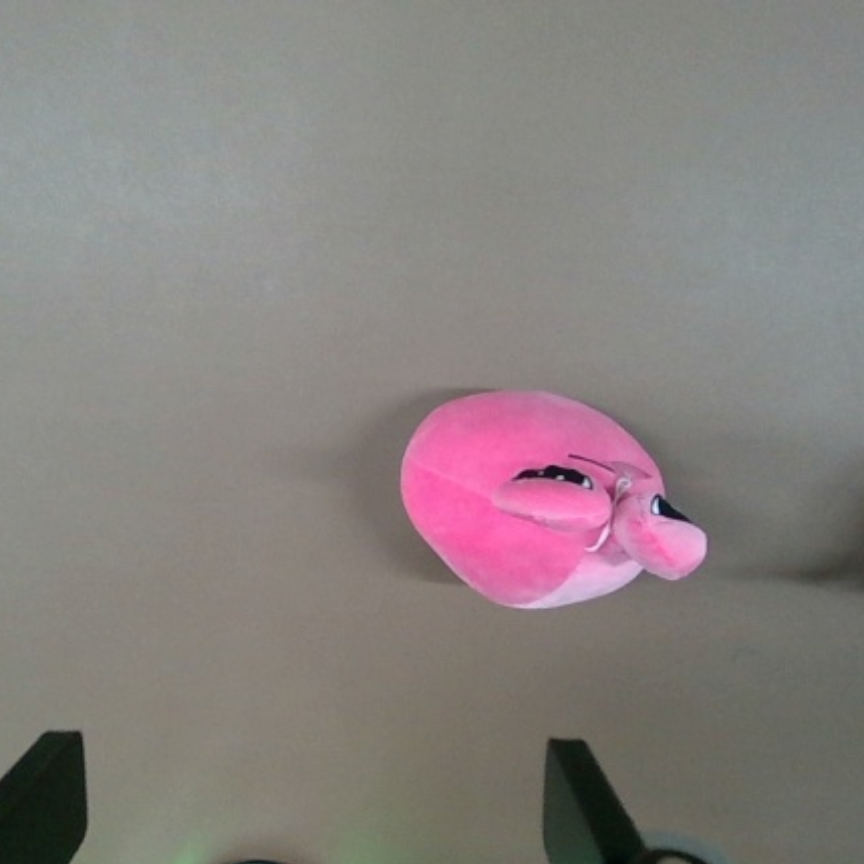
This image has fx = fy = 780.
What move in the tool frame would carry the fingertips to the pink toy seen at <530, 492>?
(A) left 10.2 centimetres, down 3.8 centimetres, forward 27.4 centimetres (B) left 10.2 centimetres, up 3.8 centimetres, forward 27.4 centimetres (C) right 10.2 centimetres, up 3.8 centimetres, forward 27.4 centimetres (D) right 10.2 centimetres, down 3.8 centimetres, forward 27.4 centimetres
(C) right 10.2 centimetres, up 3.8 centimetres, forward 27.4 centimetres
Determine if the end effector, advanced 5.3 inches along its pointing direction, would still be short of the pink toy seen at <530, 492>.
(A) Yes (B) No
(A) Yes
